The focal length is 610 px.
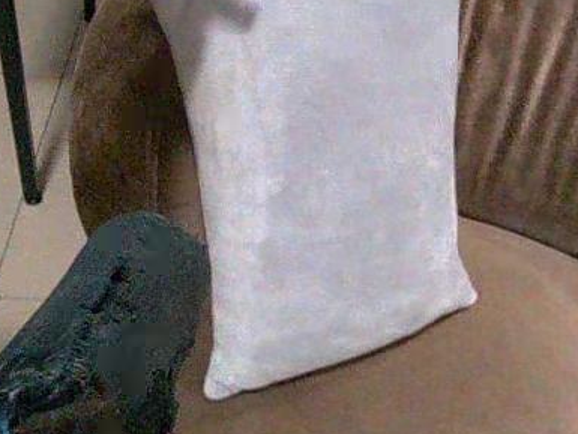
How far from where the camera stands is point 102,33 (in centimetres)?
54.8

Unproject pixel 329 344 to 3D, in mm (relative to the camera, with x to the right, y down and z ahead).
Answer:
(37, 113, 546)

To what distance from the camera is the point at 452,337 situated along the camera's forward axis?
1.914 ft

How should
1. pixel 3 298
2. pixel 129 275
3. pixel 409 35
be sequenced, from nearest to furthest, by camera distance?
pixel 129 275 → pixel 409 35 → pixel 3 298

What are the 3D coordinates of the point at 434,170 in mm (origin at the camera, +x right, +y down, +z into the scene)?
(135, -43, 553)

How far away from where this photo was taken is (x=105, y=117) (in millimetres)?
557

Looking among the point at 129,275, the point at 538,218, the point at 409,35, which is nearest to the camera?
the point at 129,275

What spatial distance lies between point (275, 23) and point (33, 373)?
424 millimetres

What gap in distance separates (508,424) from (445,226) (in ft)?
0.610

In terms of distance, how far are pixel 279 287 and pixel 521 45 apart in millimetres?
355

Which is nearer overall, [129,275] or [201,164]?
[129,275]

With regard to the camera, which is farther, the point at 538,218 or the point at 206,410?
the point at 538,218

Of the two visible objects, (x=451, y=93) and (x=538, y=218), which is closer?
(x=451, y=93)

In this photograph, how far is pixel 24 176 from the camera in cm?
113.5

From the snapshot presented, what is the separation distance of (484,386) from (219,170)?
12.08 inches

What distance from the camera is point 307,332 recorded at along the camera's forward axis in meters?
0.537

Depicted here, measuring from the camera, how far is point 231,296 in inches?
20.45

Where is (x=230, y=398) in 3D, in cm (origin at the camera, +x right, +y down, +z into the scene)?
(-4.7, 15.0, 52.0)

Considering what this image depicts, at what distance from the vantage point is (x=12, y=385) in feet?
0.209

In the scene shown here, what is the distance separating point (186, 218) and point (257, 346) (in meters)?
0.160

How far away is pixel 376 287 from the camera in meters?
0.555

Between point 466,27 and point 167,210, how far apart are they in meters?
0.359

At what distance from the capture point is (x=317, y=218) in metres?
0.517
